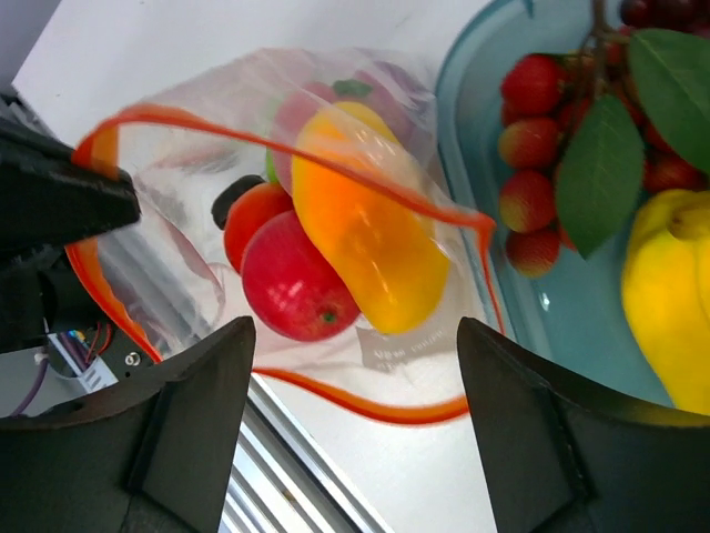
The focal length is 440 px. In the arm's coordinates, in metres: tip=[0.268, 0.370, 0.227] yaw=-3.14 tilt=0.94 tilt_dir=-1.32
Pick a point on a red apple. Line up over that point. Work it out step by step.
Red apple: pixel (292, 292)
Spot straight below the gripper: (398, 315)
Offset right in the picture ~ -0.059 m
Offset up in the picture ~ 0.010 m
Picture right, in the arm's axes = (cos(yaw), sin(yaw)) = (cos(-3.14), sin(-3.14)) = (-1.000, -0.002)
Picture up, in the arm's axes = (-sin(yaw), cos(yaw)) = (0.002, -1.000)
Move = offset right * picture right + offset up * picture up = -0.059 * (-1.000, -0.002) + 0.010 * (0.002, -1.000) = (0.059, -0.010) m
Target = tip + move = (0.268, 0.370) + (0.059, -0.010) = (0.327, 0.360) m
Distance to move = sqrt(0.059**2 + (-0.010)**2) = 0.060 m
Already lined up (within 0.02 m)? 0.060 >= 0.02, so no
